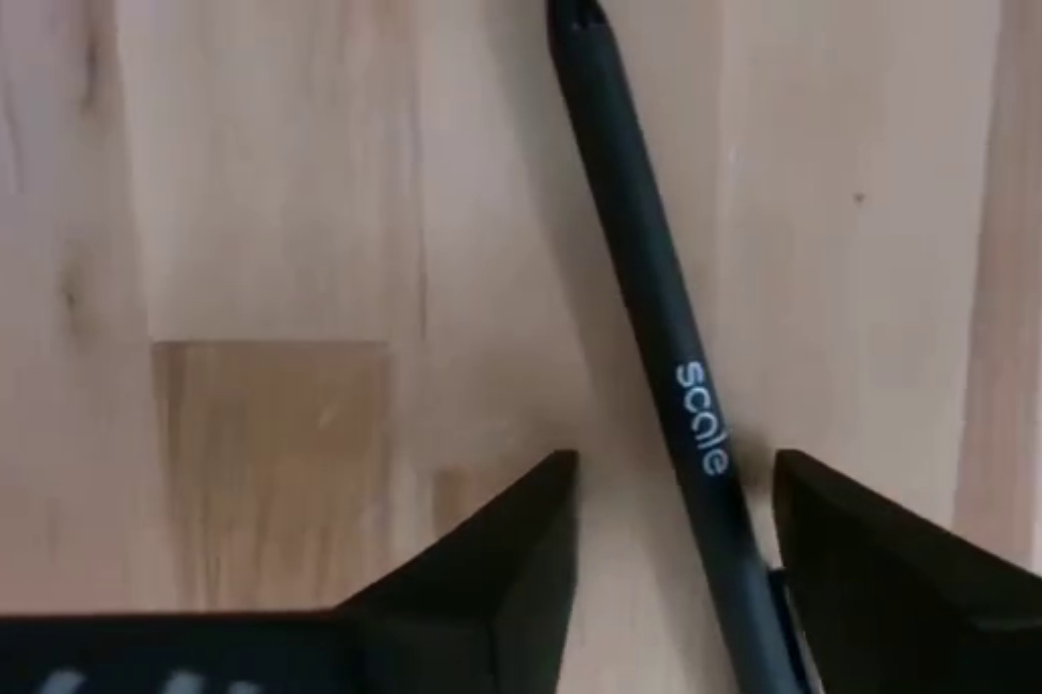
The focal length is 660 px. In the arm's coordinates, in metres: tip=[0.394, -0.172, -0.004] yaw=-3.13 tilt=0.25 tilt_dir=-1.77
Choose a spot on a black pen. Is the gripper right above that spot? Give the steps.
Black pen: at (652, 304)
Where the gripper would land: (683, 477)
Error right in the picture ≈ -0.007 m
Error up in the picture ≈ 0.029 m
Picture right, in the arm's axes = (cos(yaw), sin(yaw)) = (cos(-3.13), sin(-3.13)) = (-1.000, -0.012)
Picture up, in the arm's axes = (-sin(yaw), cos(yaw)) = (0.012, -1.000)
Move = error right × picture right + error up × picture up = -0.007 × (-1.000, -0.012) + 0.029 × (0.012, -1.000) = (0.007, -0.029) m
New position = tip + move = (0.394, -0.172) + (0.007, -0.029) = (0.401, -0.201) m
Distance to move = √(0.007² + (-0.029)²) = 0.030 m
Lined up (within 0.02 m)? 0.030 ≥ 0.02, so no
